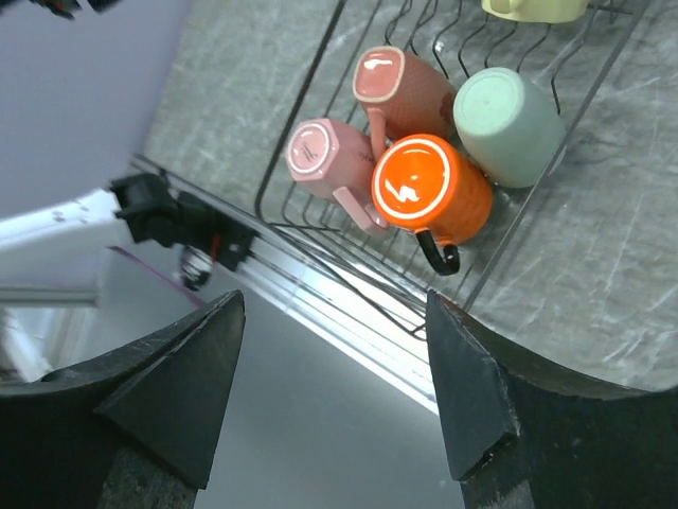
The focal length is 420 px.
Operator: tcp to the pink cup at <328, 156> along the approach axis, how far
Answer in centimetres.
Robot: Looks like 22.0cm.
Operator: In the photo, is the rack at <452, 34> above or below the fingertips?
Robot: In the photo, the rack at <452, 34> is above the fingertips.
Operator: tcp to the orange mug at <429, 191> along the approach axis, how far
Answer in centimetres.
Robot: Looks like 17.5cm.
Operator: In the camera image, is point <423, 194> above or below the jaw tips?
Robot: In the camera image, point <423, 194> is above the jaw tips.
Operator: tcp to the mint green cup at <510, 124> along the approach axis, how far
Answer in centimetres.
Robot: Looks like 17.3cm.
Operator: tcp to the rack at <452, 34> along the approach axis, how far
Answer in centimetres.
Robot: Looks like 40.5cm.
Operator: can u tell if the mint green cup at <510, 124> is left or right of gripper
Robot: The answer is right.
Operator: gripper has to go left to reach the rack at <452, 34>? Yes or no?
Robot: No
